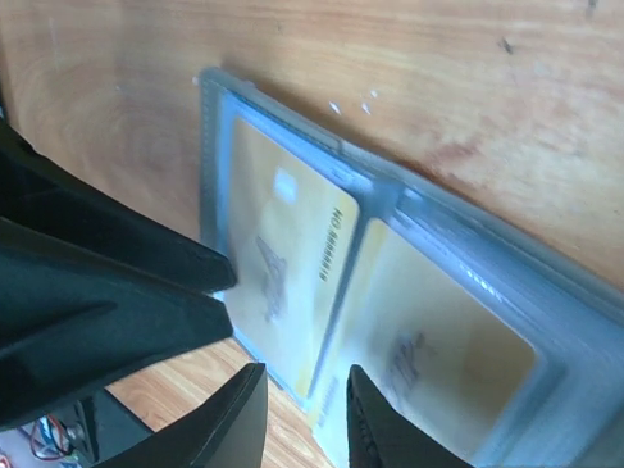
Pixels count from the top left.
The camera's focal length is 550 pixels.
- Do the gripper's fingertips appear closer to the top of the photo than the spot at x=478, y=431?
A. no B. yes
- B
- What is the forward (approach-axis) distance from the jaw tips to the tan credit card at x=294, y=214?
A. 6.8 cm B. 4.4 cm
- B
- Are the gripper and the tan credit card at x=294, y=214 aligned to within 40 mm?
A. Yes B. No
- A
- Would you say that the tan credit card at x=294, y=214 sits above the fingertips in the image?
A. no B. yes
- B
